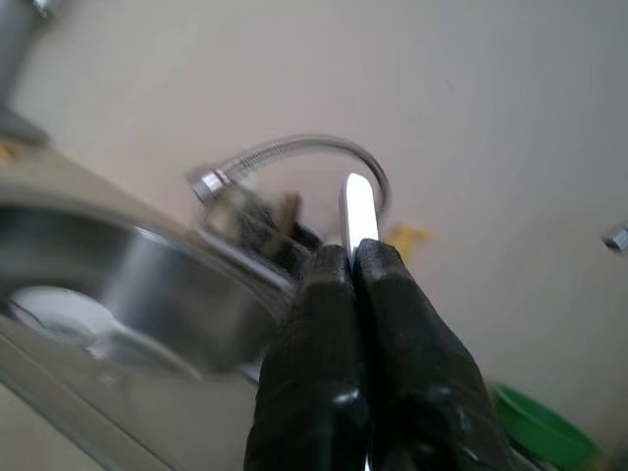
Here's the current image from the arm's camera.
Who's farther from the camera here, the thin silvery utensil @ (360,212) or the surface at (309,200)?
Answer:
the surface at (309,200)
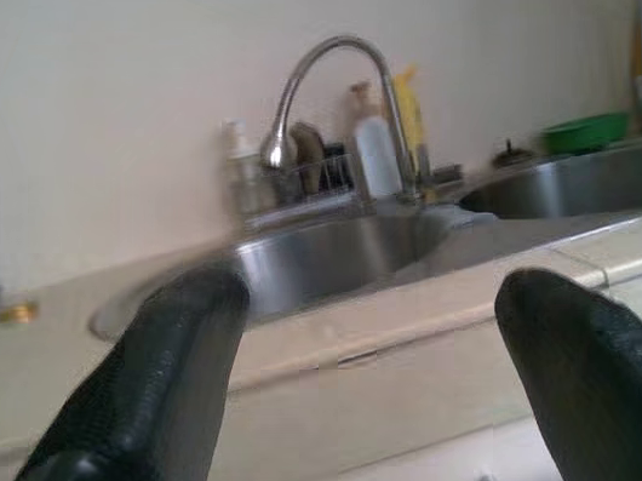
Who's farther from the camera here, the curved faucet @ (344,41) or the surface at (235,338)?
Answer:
the curved faucet @ (344,41)
